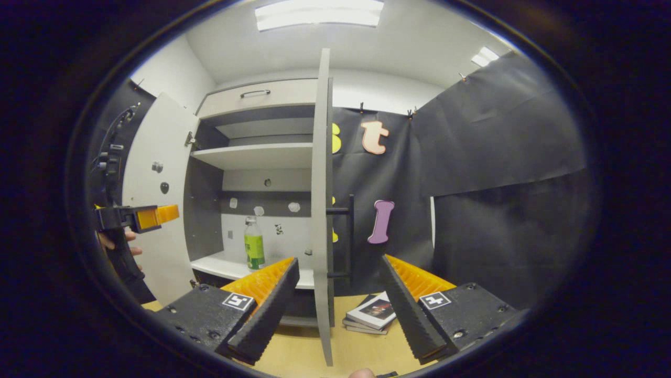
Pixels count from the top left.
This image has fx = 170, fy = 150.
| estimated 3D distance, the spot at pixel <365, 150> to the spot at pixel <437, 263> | 38 in |
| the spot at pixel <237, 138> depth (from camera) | 26 in |
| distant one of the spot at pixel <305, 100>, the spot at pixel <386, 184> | the spot at pixel <386, 184> |
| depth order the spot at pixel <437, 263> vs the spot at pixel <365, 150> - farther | the spot at pixel <365, 150> |
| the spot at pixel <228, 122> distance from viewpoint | 19 in |
